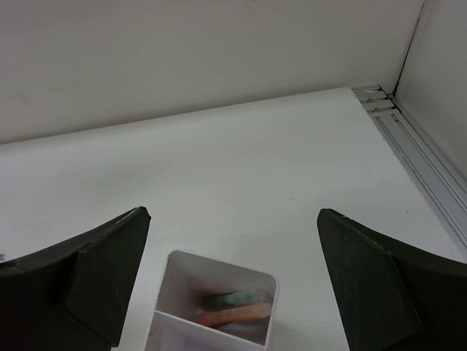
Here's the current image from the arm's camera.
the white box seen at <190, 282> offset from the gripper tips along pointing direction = 2.3 cm
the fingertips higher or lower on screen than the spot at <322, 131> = lower
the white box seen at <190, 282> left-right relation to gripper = left
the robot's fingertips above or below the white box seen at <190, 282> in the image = above
